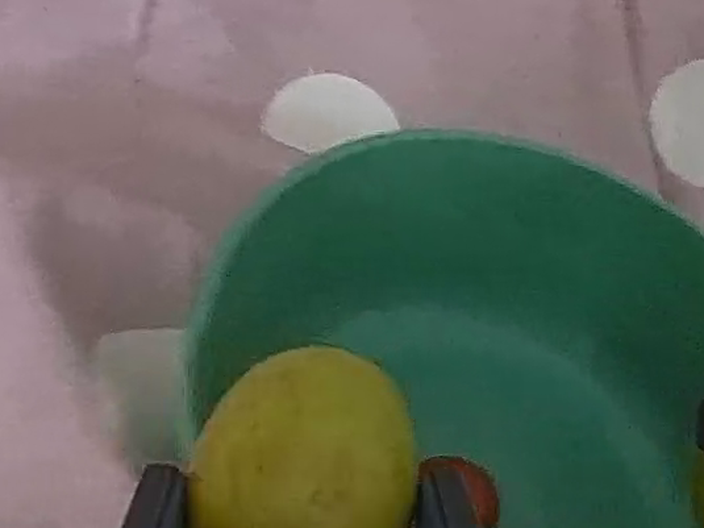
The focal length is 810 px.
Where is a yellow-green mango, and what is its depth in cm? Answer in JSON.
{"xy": [303, 507], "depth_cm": 10.5}
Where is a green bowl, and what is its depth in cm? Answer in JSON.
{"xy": [520, 246], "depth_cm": 27.3}
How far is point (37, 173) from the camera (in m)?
0.26
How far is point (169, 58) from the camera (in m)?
0.33
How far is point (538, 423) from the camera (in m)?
0.27
